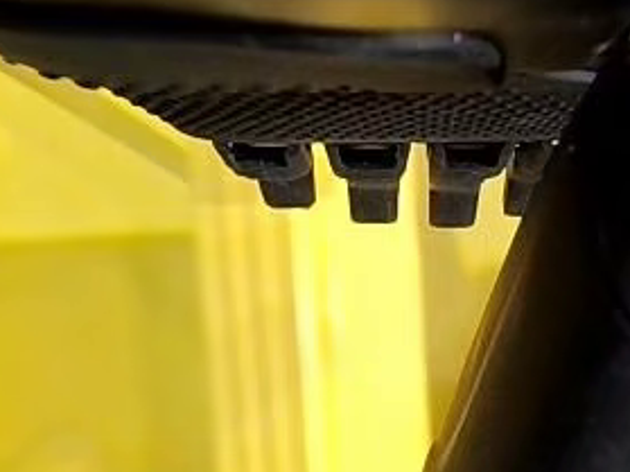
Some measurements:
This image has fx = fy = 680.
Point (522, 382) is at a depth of 7.7 centimetres.
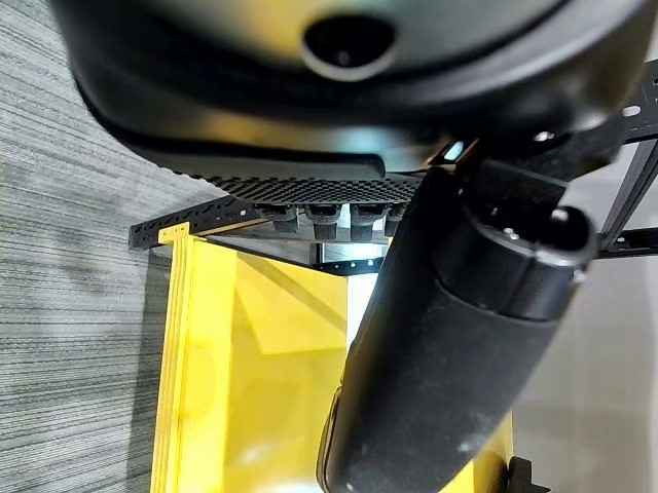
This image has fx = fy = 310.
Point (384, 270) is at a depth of 8.6 centimetres.
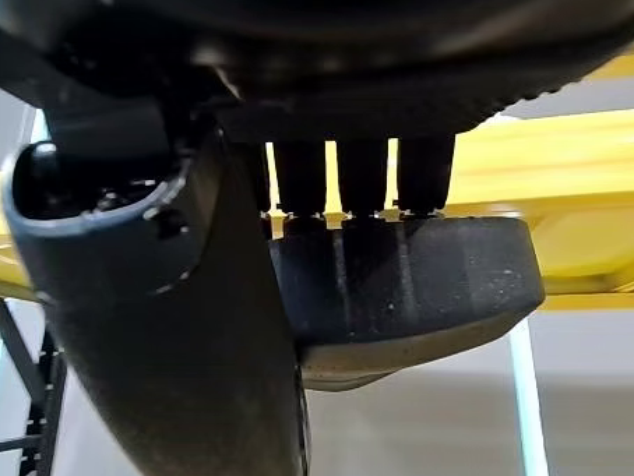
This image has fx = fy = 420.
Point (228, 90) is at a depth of 6.1 centimetres.
